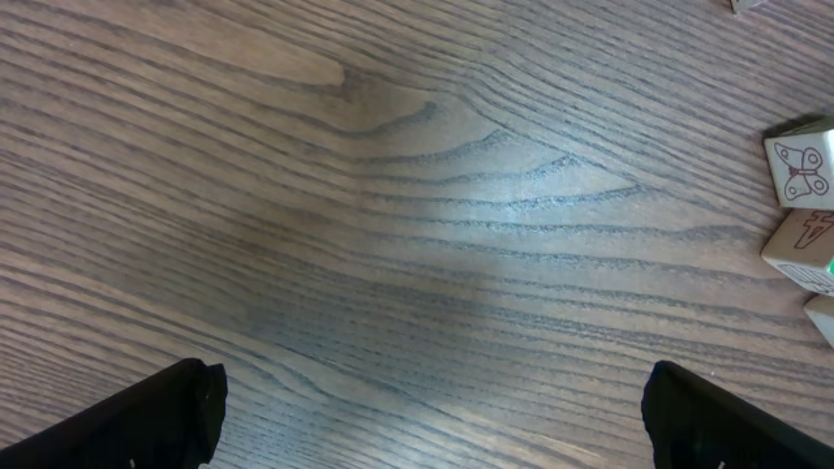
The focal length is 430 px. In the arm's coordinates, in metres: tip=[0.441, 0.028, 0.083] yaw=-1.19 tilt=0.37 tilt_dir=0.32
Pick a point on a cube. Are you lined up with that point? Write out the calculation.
Cube: pixel (800, 150)
Spot straight below the gripper: (411, 296)
Gap right in the image ≈ 0.151 m
Gap up in the image ≈ 0.062 m
Image right, in the arm's axes = (cos(yaw), sin(yaw)) = (cos(-1.19), sin(-1.19)) = (0.372, -0.928)
Image up, in the arm's axes = (-sin(yaw), cos(yaw)) = (0.928, 0.372)
Move = gap right × image right + gap up × image up = 0.151 × (0.372, -0.928) + 0.062 × (0.928, 0.372) = (0.114, -0.117) m
Target = tip + move = (0.441, 0.028) + (0.114, -0.117) = (0.555, -0.089) m
Distance to move = √(0.114² + (-0.117)²) = 0.163 m
Lined up (within 0.02 m)? 0.163 ≥ 0.02, so no
